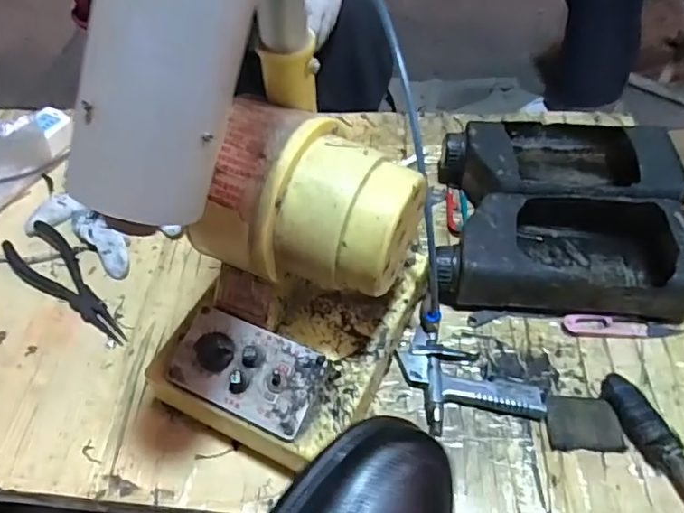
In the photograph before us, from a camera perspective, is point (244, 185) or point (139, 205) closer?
point (139, 205)

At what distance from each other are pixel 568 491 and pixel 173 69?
0.403m

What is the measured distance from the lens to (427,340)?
0.494 meters

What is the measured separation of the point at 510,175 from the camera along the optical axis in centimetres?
54.7

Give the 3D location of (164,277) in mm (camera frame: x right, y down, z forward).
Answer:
(-185, 22, 558)

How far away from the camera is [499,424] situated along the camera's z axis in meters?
0.456

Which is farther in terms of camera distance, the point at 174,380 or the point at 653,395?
the point at 653,395

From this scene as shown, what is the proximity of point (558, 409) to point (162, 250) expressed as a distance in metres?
0.412

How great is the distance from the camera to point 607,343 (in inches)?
19.83

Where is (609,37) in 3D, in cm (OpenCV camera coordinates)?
(58.6, -48.2, 124.0)

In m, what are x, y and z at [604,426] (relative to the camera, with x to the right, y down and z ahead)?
(0.207, 0.135, 0.446)

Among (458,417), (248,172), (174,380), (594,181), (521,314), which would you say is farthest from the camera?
(594,181)

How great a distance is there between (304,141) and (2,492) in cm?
37.7

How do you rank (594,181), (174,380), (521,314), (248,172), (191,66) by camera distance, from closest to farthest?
(191,66)
(248,172)
(174,380)
(521,314)
(594,181)

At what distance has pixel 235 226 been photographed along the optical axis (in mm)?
351

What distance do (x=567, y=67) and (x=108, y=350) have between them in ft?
4.045

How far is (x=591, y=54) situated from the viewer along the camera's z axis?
127.9cm

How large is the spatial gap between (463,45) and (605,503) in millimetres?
1646

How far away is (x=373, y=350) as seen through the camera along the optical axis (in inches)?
17.18

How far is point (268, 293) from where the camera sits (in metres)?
0.430

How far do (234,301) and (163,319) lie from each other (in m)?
0.121

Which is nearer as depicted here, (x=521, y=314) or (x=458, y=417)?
(x=458, y=417)

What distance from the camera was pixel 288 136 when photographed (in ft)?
1.140
